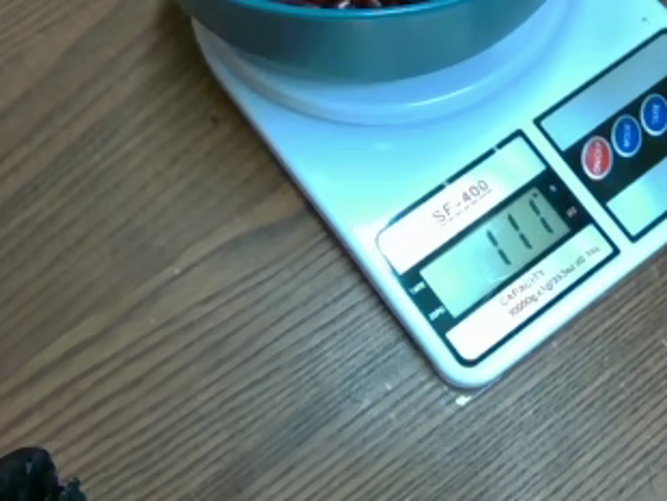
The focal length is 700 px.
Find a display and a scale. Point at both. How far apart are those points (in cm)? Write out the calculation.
Display: pixel (502, 244), depth ~ 23.8 cm
Scale: pixel (502, 175), depth ~ 24.4 cm
Gap across the image ~ 2.4 cm
Depth gap = 24.4 - 23.8 = 0.6 cm
Total distance = sqrt(gap across the image**2 + depth gap**2) = sqrt(2.4**2 + 0.6**2) = 2.5 cm
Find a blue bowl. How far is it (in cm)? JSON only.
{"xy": [392, 44], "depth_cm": 18.8}
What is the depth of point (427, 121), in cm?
24.7
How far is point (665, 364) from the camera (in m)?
0.242
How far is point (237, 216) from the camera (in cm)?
26.1
